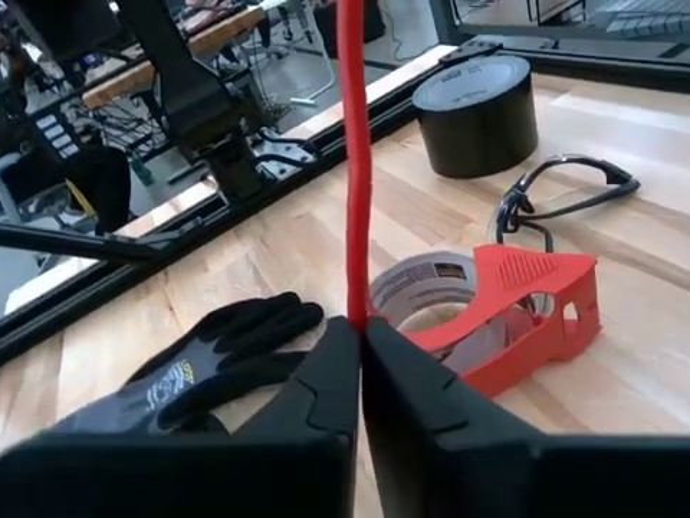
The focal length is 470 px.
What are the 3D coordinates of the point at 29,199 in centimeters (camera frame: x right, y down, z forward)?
(-155.9, -29.4, 218.4)

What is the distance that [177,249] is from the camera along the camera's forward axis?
1.737 ft

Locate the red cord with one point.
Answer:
(351, 158)

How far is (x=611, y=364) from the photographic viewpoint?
26.4 cm

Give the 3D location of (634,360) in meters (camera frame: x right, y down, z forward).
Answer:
(0.158, 0.055, 0.262)

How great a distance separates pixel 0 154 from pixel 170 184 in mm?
1017

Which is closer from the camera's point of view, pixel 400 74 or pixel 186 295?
pixel 186 295

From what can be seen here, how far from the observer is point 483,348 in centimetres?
25.1

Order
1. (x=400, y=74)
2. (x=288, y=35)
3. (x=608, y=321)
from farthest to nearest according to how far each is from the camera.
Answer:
(x=288, y=35), (x=400, y=74), (x=608, y=321)

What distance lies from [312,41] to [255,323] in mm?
4133

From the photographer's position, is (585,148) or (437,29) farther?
(437,29)

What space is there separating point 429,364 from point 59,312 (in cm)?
53.9

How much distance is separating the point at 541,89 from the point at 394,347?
1.754ft

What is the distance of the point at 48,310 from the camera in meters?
0.531

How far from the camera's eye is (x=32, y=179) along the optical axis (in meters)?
2.144

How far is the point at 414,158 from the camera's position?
513 millimetres

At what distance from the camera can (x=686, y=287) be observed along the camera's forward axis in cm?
28.5

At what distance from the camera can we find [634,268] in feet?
1.009
